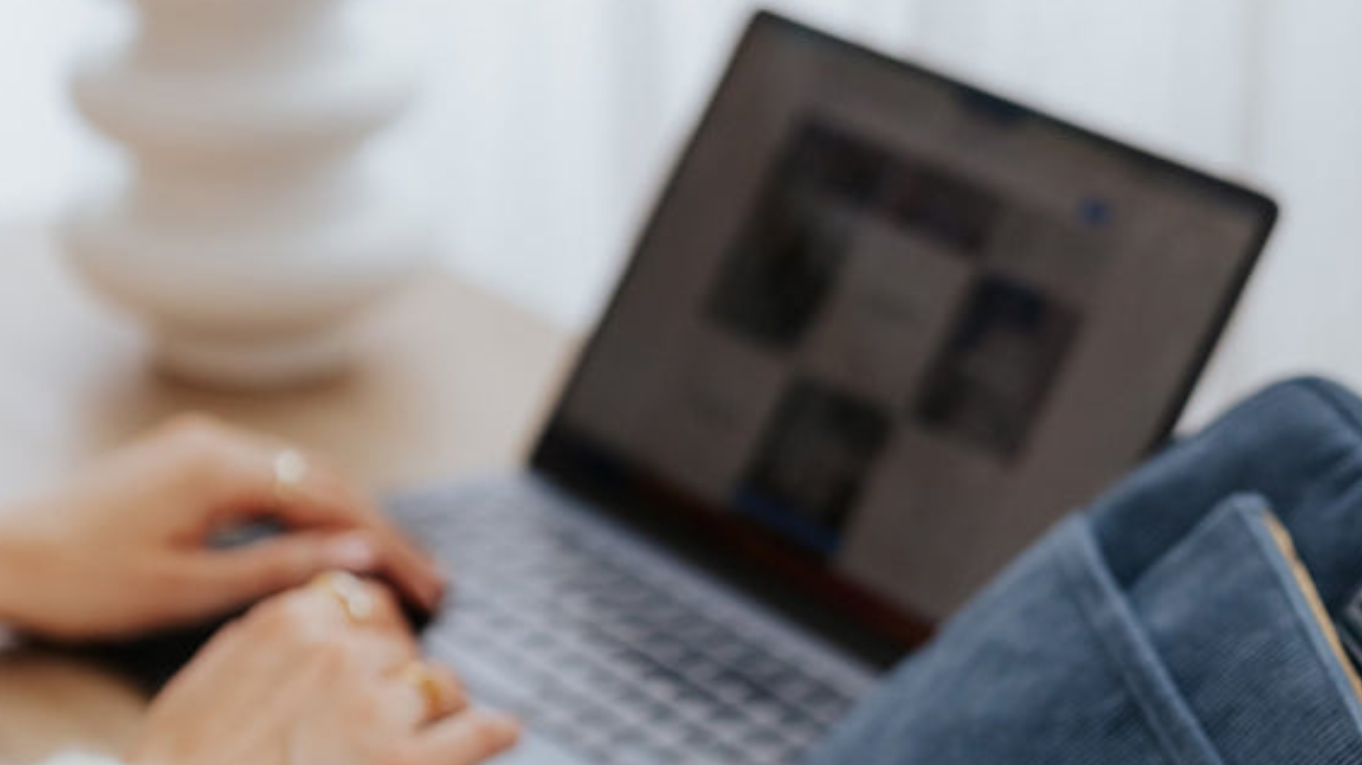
measured depth of the laptop keyboard - 1.33 metres
